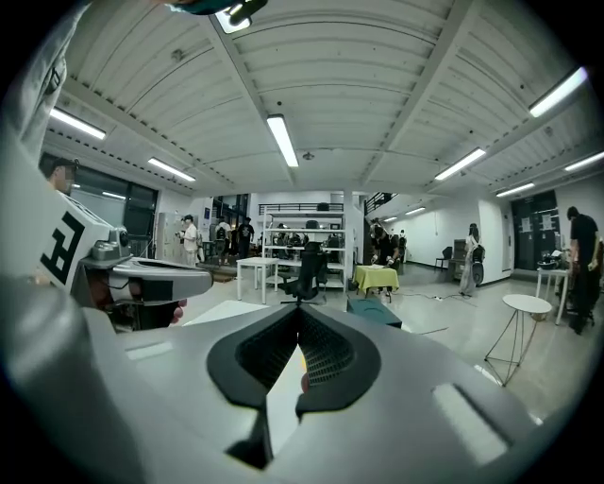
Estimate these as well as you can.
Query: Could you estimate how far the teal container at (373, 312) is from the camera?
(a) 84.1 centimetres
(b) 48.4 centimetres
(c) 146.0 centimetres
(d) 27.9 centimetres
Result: (b)
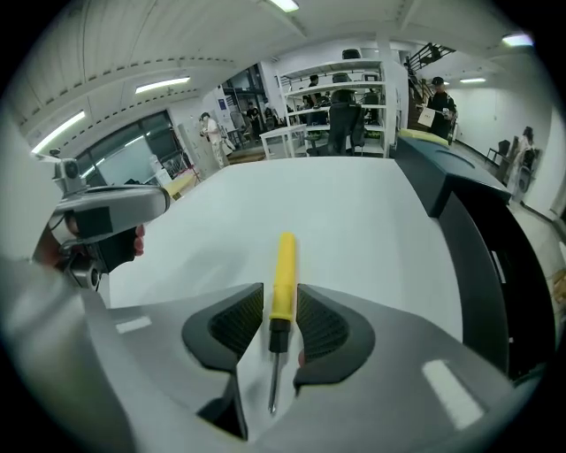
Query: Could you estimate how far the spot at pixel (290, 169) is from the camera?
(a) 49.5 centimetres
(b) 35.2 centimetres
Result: (b)
